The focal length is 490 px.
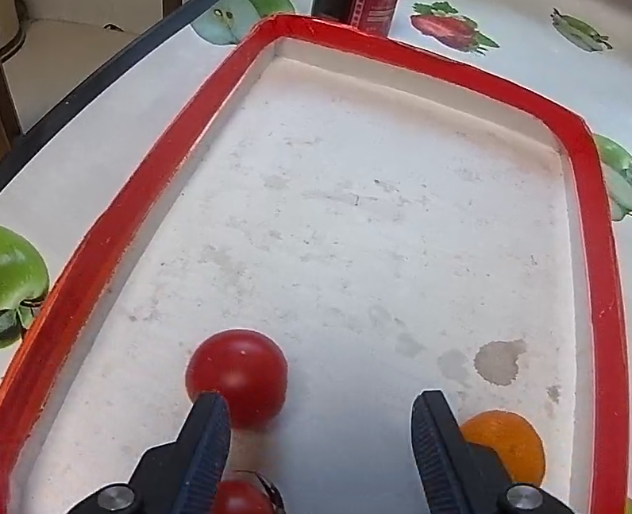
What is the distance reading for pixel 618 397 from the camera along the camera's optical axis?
158 mm

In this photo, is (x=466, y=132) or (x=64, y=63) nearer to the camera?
(x=466, y=132)

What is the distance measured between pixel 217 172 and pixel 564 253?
178 mm

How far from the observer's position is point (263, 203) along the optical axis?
0.713ft

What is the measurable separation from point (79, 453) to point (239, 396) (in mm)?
62

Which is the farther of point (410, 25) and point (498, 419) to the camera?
point (410, 25)

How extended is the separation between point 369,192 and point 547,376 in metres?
0.117

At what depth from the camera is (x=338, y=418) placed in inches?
6.49

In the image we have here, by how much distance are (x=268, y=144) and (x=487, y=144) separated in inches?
5.01

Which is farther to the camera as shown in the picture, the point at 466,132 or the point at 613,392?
the point at 466,132

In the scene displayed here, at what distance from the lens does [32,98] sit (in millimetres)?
1374

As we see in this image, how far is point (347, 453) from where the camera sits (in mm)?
158

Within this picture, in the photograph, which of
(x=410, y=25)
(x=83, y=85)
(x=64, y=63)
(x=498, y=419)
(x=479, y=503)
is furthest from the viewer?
(x=64, y=63)

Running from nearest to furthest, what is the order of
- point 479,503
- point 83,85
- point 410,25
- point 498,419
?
point 479,503
point 498,419
point 83,85
point 410,25

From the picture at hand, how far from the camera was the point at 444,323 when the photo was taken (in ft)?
0.638

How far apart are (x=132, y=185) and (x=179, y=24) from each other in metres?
0.156

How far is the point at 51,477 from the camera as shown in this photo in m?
0.135

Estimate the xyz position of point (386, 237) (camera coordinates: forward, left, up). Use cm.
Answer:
(21.6, -3.1, 0.9)

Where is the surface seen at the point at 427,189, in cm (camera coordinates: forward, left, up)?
(23.8, -5.5, 3.4)

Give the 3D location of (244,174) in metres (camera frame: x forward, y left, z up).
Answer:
(0.226, 0.034, 0.039)

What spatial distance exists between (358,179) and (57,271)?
0.143 metres

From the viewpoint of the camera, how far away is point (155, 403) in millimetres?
157

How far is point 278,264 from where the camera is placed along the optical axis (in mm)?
199
